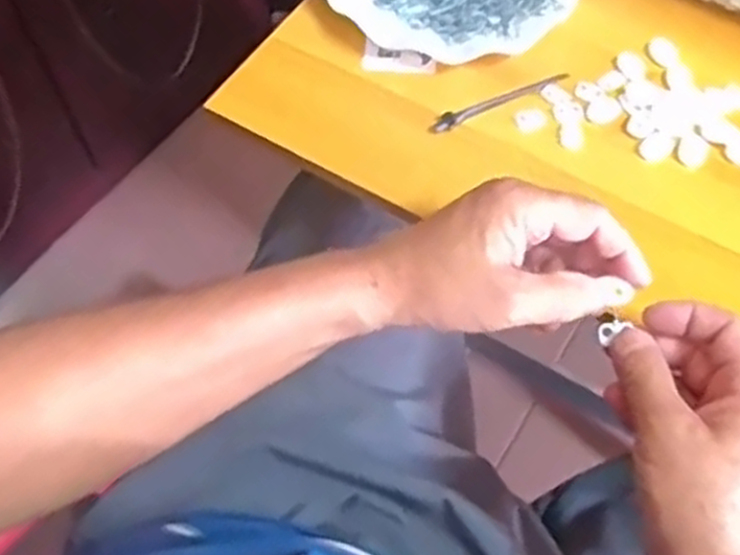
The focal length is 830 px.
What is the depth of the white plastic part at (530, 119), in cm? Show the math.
Edge pixels: (514, 121), (547, 121)
True size across the view ~ 2.2 cm
Apparent size = 547 - 514 = 33 px
Distance from the camera = focal length * true size / apparent size = 830 * 2.2 / 33 = 55.3 cm
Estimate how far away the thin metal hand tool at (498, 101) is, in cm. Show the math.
Edge pixels: (428, 131), (565, 73)
True size across the view ~ 9.8 cm
Apparent size = sqrt((565 - 428)**2 + (131 - 73)**2) = 149 px
Distance from the camera = focal length * true size / apparent size = 830 * 9.8 / 149 = 54.6 cm
